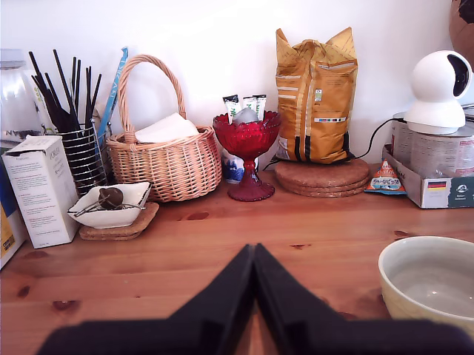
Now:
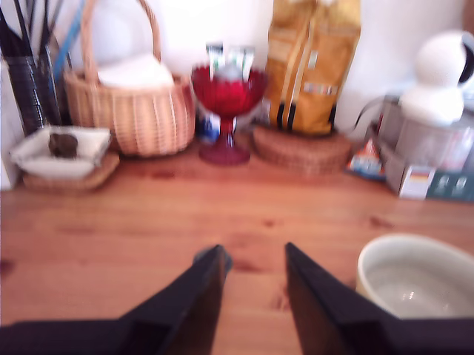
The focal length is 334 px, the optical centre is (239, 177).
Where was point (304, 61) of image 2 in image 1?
[310, 97]
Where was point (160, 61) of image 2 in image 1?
[185, 117]
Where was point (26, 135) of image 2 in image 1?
[79, 195]
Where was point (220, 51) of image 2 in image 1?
[235, 100]
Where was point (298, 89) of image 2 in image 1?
[309, 123]
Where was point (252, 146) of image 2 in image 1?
[275, 181]
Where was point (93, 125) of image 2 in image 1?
[134, 178]
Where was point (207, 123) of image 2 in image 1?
[231, 166]
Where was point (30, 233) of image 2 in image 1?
[90, 276]
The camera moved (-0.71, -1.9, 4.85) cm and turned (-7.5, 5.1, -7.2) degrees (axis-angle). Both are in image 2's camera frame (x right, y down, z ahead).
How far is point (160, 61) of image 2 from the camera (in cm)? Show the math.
In image 1: (185, 117)
Lens distortion: small
With the camera's turn undone = (185, 117) rotated by (7.5, -5.1, 7.2) degrees = (163, 60)
Shift in x = 163 - 160 = 3 px, too small to triangulate
Depth ≈ 62.2 cm
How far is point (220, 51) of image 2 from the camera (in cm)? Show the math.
In image 1: (235, 100)
Lens distortion: small
With the camera's turn undone = (235, 100) rotated by (7.5, -5.1, 7.2) degrees = (217, 50)
Shift in x = 217 - 220 = -3 px, too small to triangulate
Depth ≈ 55.9 cm
